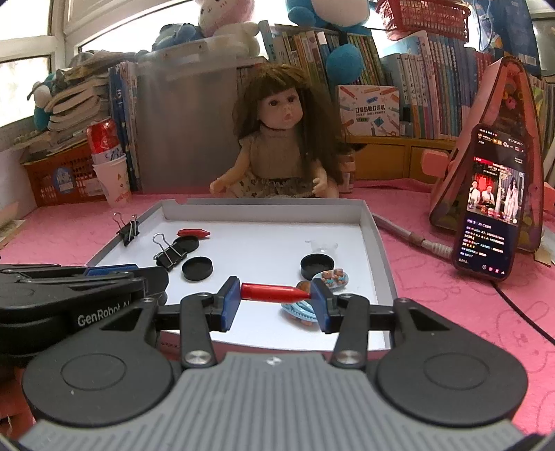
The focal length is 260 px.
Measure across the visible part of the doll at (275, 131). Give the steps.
Real span ≈ 17.2 cm
Endpoints: (234, 128), (341, 137)
Apparent span = √((341 − 234)² + (137 − 128)²) = 107 px
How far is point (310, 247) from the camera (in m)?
0.297
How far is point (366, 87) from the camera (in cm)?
40.6
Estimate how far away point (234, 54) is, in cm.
41.8
